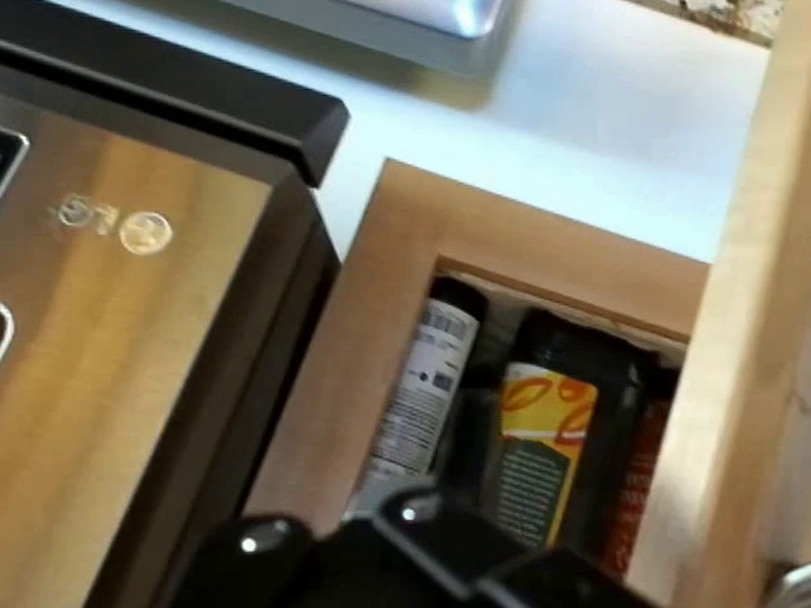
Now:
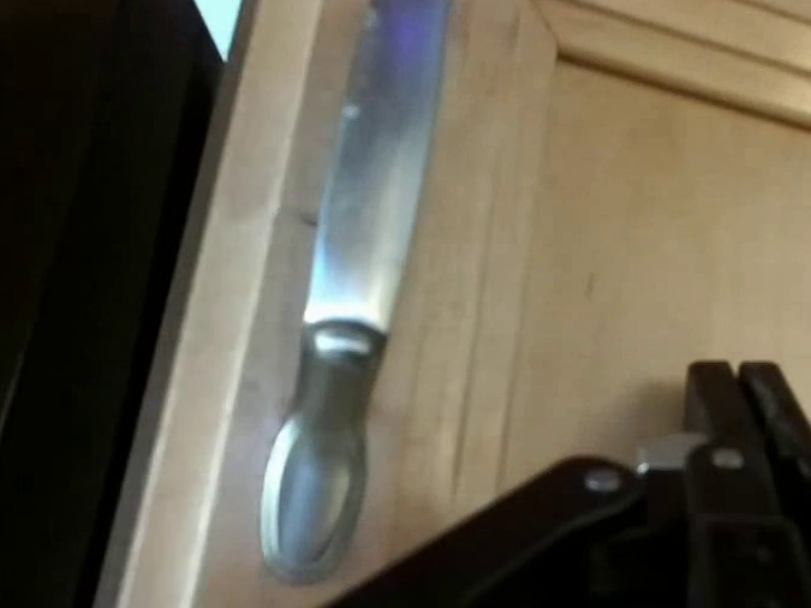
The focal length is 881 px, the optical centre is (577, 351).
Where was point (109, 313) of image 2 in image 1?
[259, 414]
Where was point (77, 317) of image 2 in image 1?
[245, 419]
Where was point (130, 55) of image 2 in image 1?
[295, 284]
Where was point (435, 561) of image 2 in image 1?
on the gripper
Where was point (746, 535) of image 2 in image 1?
on the gripper
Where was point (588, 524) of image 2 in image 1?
on the gripper
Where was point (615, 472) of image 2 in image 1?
on the gripper
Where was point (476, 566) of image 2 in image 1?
on the gripper
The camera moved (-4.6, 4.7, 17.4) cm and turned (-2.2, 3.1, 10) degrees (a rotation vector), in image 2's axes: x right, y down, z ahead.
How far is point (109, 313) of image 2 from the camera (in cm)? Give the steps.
Match in image 1: (259, 414)
Lens distortion: small
Without the rotation = (259, 414) rotated by (2.2, -3.1, -10) degrees = (219, 441)
Disparity in y = 441 - 313 = 128 px
Pixels from centre = 441 - 351 = 90 px
Depth = (focal length * move down - pixels from centre * move ahead) / disparity = (881 * 4.7 - 90 * 17.4) / 128 = (4140.7 - 1566) / 128 = 2574.7 / 128 = 20.1 cm
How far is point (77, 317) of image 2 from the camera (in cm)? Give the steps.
Match in image 1: (245, 419)
Lens distortion: small
Without the rotation = (245, 419) rotated by (2.2, -3.1, -10) degrees = (205, 448)
Disparity in y = 448 - 317 = 131 px
Pixels from centre = 448 - 351 = 97 px
Depth = (focal length * move down - pixels from centre * move ahead) / disparity = (881 * 4.7 - 97 * 17.4) / 131 = (4140.7 - 1687.8) / 131 = 2452.9 / 131 = 18.7 cm
